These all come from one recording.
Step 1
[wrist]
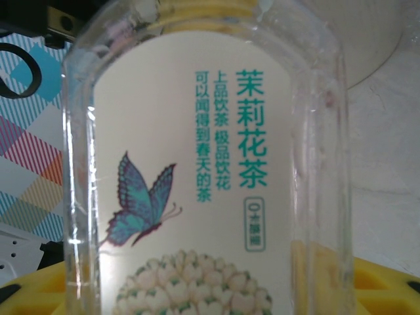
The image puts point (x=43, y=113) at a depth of 58 cm.
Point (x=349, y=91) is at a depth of 38 cm.
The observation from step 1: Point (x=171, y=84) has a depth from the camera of 5 cm.
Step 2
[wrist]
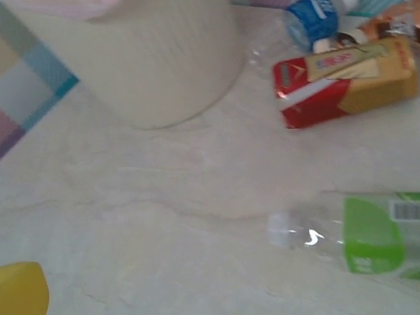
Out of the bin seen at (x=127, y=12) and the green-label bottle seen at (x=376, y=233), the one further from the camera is the bin.
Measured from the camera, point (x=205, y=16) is 43 cm away.
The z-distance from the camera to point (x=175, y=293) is 37 cm.
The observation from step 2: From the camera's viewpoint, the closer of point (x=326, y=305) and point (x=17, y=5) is point (x=326, y=305).
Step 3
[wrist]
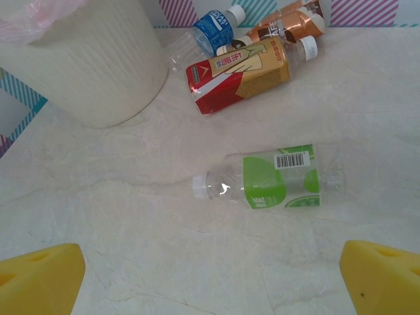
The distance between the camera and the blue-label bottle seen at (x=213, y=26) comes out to 42 cm.
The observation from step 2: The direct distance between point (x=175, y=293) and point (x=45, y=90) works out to 51 cm.
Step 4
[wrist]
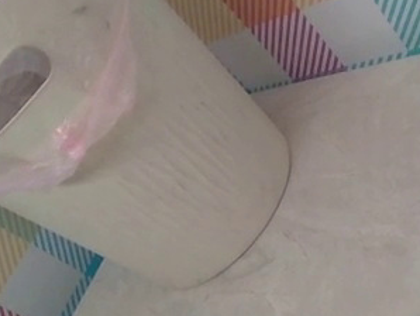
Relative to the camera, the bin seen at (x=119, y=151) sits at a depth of 44 cm.
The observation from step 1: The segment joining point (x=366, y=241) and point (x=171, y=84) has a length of 29 cm.
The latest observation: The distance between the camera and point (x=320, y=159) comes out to 55 cm.
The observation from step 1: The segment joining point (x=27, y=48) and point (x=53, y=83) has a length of 8 cm.
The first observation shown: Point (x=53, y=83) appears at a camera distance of 56 cm.
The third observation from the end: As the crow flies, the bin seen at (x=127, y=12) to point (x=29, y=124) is 44 cm.
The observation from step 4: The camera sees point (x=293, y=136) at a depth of 61 cm.
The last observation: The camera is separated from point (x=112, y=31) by 43 cm.
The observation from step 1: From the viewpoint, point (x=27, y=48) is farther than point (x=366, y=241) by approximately 25 cm.
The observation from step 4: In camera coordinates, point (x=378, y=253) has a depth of 42 cm.
